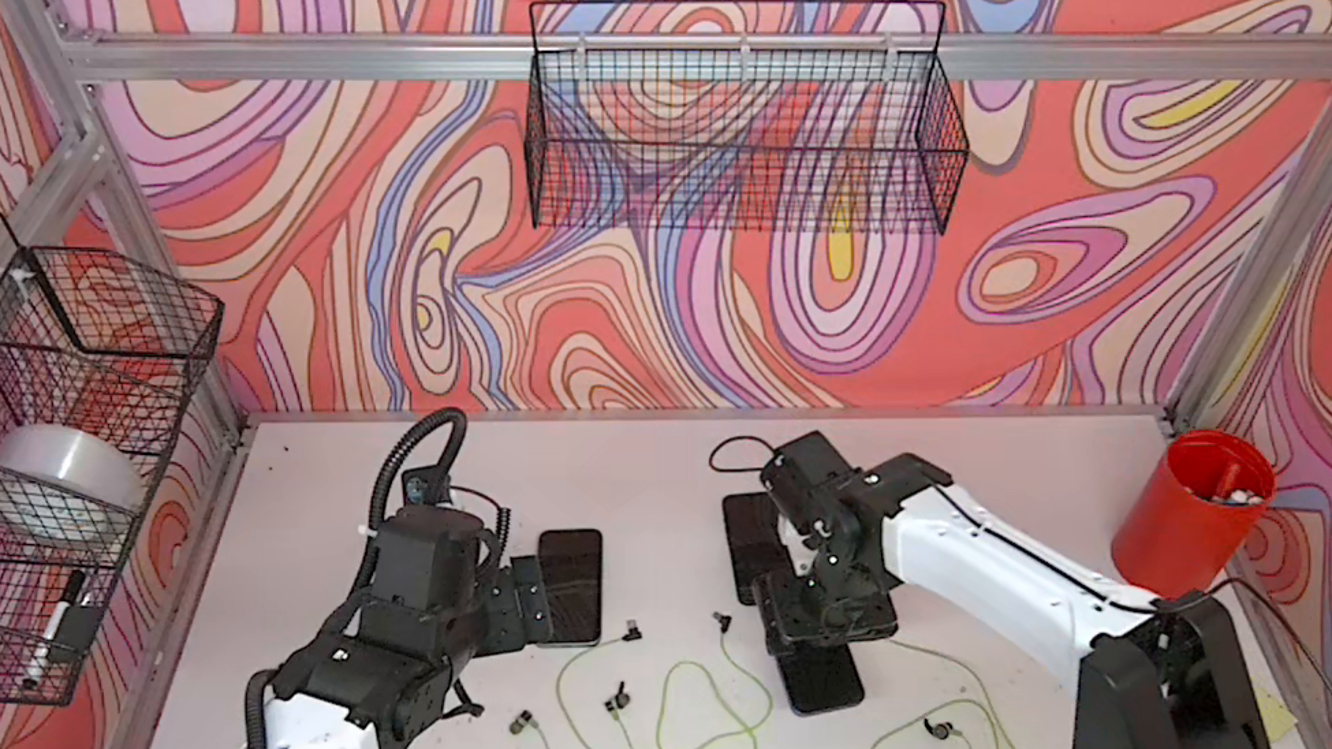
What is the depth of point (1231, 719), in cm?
55.0
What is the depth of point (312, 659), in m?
0.582
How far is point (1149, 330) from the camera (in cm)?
118.3
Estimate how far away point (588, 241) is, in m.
1.090
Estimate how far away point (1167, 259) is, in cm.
110.8
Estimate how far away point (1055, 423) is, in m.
1.255
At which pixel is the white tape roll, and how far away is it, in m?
(58, 476), 0.743 m
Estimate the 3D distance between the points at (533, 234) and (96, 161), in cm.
41.9
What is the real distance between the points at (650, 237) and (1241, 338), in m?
0.685
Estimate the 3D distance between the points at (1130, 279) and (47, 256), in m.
1.079
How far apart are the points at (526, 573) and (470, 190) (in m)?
0.479
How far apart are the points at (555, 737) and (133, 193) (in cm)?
68.7
